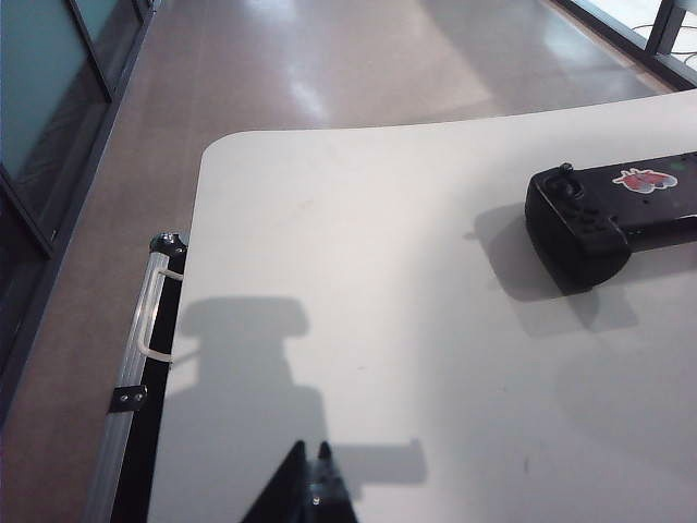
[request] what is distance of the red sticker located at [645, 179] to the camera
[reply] approximately 41.9 centimeters
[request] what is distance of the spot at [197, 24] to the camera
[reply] approximately 282.9 centimeters
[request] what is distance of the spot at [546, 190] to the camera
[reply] approximately 39.6 centimeters
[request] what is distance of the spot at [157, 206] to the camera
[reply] approximately 164.6 centimeters
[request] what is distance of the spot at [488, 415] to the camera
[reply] approximately 30.6 centimeters
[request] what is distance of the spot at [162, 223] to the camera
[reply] approximately 157.7 centimeters
